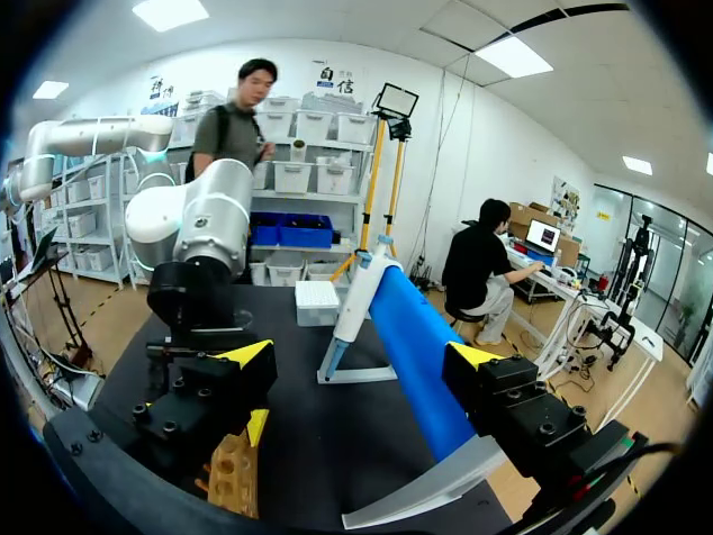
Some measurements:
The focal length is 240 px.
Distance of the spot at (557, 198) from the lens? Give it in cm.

Roughly 284.7 cm.

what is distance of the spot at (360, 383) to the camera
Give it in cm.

Somewhere near 42.3 cm.

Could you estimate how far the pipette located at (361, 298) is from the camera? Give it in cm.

The depth is 28.5 cm.

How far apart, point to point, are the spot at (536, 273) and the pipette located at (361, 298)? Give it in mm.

That's roughly 1637 mm.

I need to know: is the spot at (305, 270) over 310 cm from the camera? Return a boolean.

False

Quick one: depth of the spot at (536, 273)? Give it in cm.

132.3 cm.

